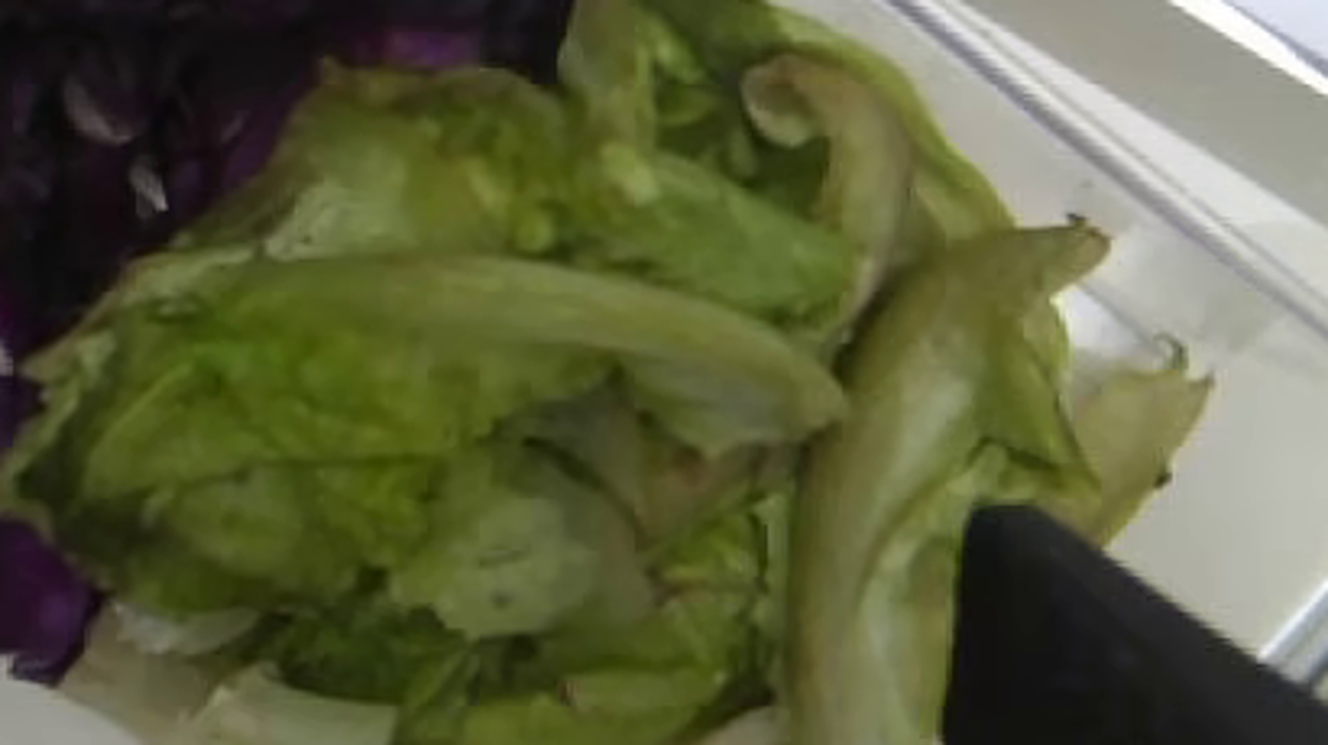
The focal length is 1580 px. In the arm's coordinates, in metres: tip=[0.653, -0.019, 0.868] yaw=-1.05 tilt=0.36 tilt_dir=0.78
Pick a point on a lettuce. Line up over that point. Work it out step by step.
Lettuce: at (558, 468)
Going straight down, the gripper lands at: (479, 468)
Error right in the image ≈ 0.009 m
Error up in the image ≈ -0.001 m
Image right, in the arm's axes = (cos(yaw), sin(yaw)) = (cos(-1.05), sin(-1.05)) = (0.498, -0.867)
Image up, in the arm's axes = (-sin(yaw), cos(yaw)) = (0.867, 0.498)
Move = error right × image right + error up × image up = 0.009 × (0.498, -0.867) + (-0.001) × (0.867, 0.498) = (0.004, -0.008) m
Goal = tip + move = (0.653, -0.019) + (0.004, -0.008) = (0.657, -0.027) m
Distance to move = √(0.004² + (-0.008)²) = 0.009 m
Lined up to begin with (within 0.02 m)? 0.009 < 0.02, so yes
